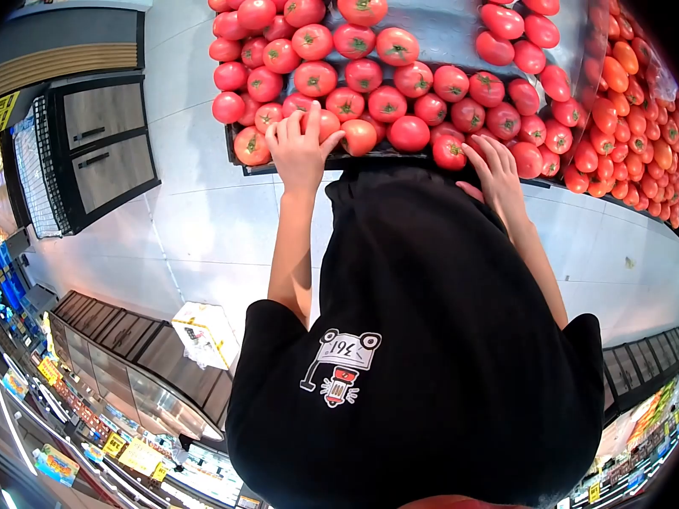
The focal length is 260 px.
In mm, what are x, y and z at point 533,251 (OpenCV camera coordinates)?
(337, -9, 359)

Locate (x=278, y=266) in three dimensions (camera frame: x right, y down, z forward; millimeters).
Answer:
(-109, 22, 460)

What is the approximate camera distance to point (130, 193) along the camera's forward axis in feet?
4.189

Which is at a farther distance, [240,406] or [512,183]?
[512,183]

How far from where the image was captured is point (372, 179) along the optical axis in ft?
1.550

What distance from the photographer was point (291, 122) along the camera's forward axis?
1.268 feet

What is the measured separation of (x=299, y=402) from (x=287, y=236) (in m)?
0.304

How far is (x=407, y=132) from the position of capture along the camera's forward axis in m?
0.402

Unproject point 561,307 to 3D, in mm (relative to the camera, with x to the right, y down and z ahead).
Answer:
(404, 87, 335)

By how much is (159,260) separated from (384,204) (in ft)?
7.476

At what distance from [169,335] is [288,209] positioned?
2245mm

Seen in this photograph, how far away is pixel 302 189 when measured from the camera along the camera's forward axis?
1.418 feet

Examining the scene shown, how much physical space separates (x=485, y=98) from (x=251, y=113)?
0.446m

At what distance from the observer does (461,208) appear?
33.0 centimetres

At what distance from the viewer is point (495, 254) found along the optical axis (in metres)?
0.271

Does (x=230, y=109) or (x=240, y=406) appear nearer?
(x=240, y=406)

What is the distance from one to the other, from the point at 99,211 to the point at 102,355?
201.1 cm

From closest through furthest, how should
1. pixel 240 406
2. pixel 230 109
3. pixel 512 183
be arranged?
pixel 240 406, pixel 512 183, pixel 230 109

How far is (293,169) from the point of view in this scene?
1.352ft

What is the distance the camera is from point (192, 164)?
1.470 metres

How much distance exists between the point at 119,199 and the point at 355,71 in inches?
65.61

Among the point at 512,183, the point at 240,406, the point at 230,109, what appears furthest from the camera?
the point at 230,109
